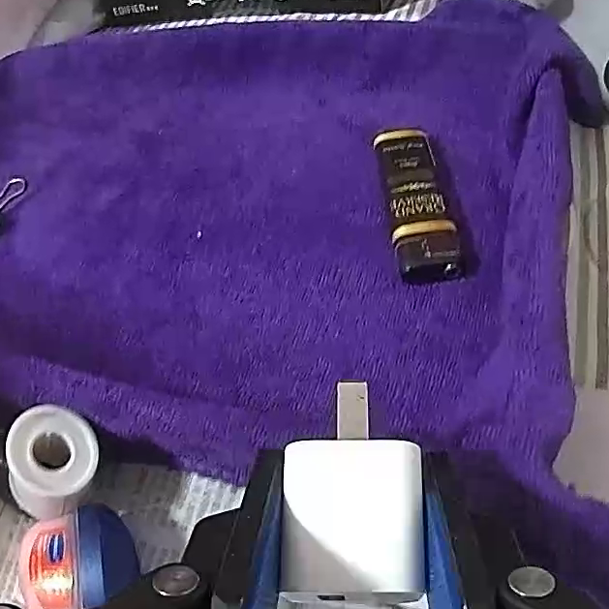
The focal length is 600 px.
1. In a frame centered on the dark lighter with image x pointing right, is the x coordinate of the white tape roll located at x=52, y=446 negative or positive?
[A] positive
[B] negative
B
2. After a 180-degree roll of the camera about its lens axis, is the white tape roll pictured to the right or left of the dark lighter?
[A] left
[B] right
B
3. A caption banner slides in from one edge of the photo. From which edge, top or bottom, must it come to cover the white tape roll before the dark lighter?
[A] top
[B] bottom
B
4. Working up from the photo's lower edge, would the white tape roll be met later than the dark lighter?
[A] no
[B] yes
A
